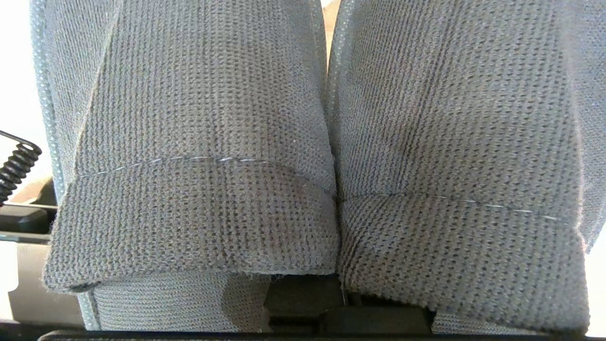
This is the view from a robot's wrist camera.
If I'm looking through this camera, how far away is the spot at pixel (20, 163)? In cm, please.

About 28.3 centimetres.

